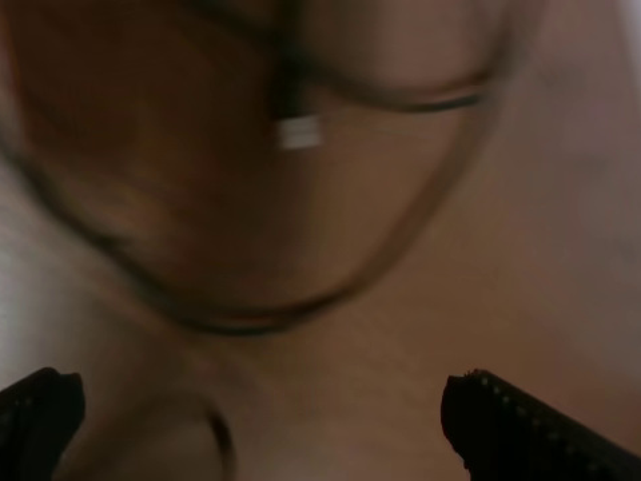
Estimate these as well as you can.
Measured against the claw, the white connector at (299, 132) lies right.
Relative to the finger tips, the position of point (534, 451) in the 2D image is lower.
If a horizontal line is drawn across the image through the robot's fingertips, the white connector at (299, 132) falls above it.
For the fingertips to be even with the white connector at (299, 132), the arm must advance 5.5 in.
